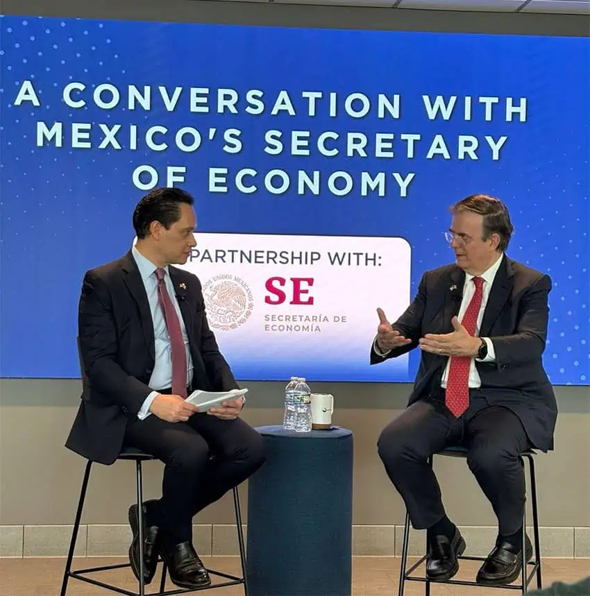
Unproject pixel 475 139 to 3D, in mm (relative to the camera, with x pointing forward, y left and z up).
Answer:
(4496, -863, 762)

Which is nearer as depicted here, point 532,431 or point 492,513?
point 532,431

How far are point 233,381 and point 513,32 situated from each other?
2.24m

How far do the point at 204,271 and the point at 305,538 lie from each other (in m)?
1.41

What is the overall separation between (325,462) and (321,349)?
3.11 feet

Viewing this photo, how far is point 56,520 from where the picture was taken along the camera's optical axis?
4398mm

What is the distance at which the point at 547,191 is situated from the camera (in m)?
4.51

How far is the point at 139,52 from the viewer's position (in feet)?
14.4

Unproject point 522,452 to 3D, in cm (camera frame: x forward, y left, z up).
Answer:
(338, -82, -56)

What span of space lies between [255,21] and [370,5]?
1.80 ft

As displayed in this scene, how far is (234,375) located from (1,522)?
1284mm

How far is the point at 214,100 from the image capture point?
4.41 metres

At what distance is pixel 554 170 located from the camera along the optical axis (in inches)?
177

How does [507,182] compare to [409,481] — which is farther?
[507,182]

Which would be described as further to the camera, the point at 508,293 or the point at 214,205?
the point at 214,205

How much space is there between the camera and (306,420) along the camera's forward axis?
12.3 ft

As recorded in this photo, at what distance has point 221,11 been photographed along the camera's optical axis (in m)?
4.43

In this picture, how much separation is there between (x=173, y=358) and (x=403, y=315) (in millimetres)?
982

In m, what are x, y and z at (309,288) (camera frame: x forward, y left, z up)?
(4.42, -0.07, 0.04)

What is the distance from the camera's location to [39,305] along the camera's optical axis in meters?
4.35

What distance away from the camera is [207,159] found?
4414mm
